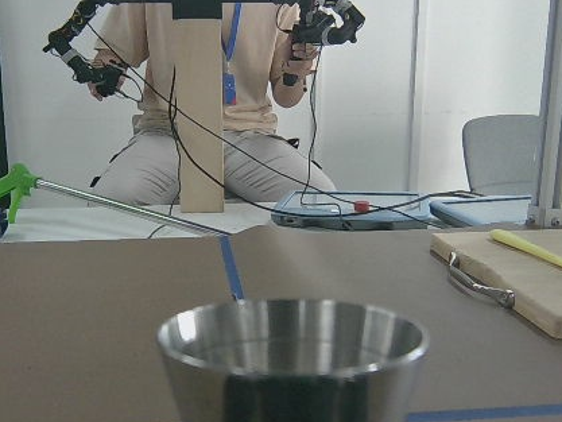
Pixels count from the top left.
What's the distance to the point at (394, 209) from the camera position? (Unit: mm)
Roughly 1188 mm from the viewpoint.
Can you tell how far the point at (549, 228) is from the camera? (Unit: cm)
Around 74.2 cm.
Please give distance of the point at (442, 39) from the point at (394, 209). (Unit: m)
Around 1.740 m, point to point.
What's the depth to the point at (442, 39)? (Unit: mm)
About 2702 mm from the camera.
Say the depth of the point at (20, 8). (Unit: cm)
The depth is 234.2 cm.
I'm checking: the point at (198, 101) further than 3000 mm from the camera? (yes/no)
no
